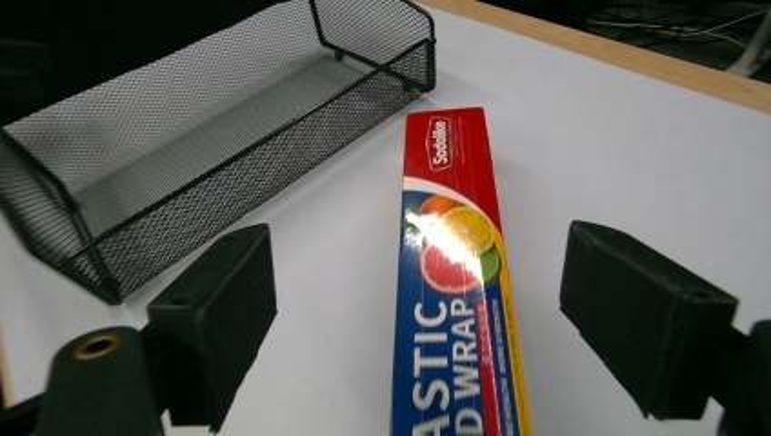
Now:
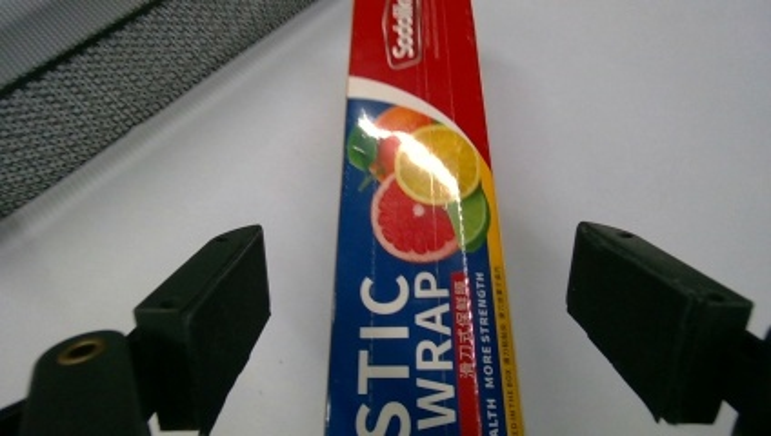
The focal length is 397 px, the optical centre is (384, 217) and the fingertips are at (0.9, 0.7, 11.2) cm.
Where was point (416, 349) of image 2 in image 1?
[452, 347]
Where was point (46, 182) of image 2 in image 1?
[186, 250]
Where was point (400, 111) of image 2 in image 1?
[439, 198]
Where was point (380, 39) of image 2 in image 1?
[424, 152]
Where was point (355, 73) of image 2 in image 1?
[408, 174]
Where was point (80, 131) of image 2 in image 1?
[208, 216]
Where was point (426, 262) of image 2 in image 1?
[458, 293]
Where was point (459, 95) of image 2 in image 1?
[478, 187]
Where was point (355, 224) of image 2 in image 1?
[410, 269]
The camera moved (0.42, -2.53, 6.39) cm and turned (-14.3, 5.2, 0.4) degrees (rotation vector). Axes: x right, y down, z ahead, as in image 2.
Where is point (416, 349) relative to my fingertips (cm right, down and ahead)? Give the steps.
In image 1: (452, 347)
Lens distortion: small
Without the rotation = (452, 347) rotated by (14.3, -5.2, -0.4) degrees = (413, 242)
Disparity in y = 242 - 349 = -107 px
Pixels from centre = 242 - 217 = 25 px
Depth = (focal length * move down - pixels from centre * move ahead) / disparity = (397 * (-2.53) - 25 * 6.39) / (-107) = (-1004.41 - 159.75) / (-107) = -1164.16 / (-107) = 10.9 cm
Right of the camera = (x - centre x) * depth / focal length = (416 - 384) * 10.9 / 397 = 0.9 cm
Down from the camera = (y - centre y) * depth / focal length = (349 - 217) * 10.9 / 397 = 3.6 cm
From the fingertips = (right, down, depth) - fingertips = (0.9, 3.6, 10.9) - (0.9, 0.7, 11.2) = (0.0, 2.9, -0.3) cm
Between the fingers? no
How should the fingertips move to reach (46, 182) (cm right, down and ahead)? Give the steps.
In image 1: (186, 250)
Lens distortion: small
Without the rotation = (186, 250) rotated by (14.3, -5.2, -0.4) degrees = (136, 151)
Disparity in x = 136 - 46 = 90 px
Pixels from centre = 136 - 384 = -248 px
Depth = (focal length * move right - pixels from centre * move ahead) / disparity = (397 * 0.42 - (-248) * 6.39) / 90 = (166.74 - (-1584.72)) / 90 = 1751.46 / 90 = 19.5 cm
Right of the camera: about -16.8 cm
Down from the camera: about -1.7 cm
From the fingertips = (right, down, depth) - fingertips = (-16.8, -1.7, 19.5) - (0.9, 0.7, 11.2) = (-17.7, -2.4, 8.3) cm
Between the fingers? no
